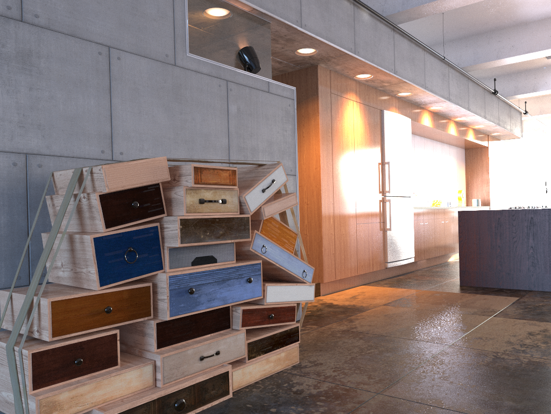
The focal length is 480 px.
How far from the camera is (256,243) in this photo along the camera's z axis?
9.37ft

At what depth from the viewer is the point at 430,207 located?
8232 mm

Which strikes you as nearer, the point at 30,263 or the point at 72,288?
the point at 72,288

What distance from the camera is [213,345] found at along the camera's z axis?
2.53 metres

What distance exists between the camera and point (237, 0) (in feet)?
12.6

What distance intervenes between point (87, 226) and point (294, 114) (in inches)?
101

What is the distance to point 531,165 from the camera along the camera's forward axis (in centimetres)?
1822

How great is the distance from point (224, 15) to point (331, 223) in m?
2.75

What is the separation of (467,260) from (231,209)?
4.31 meters

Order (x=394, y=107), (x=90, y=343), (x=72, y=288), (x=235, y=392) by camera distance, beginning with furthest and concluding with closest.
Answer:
1. (x=394, y=107)
2. (x=235, y=392)
3. (x=72, y=288)
4. (x=90, y=343)

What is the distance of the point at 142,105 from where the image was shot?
3.10 m

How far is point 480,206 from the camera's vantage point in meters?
10.6

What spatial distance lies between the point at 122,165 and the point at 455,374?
2.19 m

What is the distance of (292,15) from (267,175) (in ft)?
7.26

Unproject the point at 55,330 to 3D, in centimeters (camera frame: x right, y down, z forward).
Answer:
(-98, 46, 195)

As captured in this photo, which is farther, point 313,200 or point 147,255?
point 313,200

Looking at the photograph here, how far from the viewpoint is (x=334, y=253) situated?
5804 mm

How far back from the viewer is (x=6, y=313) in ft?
7.12

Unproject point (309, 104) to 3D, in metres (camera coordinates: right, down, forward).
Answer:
(0.16, -1.33, 5.66)

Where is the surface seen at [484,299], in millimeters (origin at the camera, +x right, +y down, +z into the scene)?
(2038, 884, 5143)

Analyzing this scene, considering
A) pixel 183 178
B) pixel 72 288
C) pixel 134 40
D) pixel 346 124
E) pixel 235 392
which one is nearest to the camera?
pixel 72 288

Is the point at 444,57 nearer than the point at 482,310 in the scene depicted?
No

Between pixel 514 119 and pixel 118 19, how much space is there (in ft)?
34.1
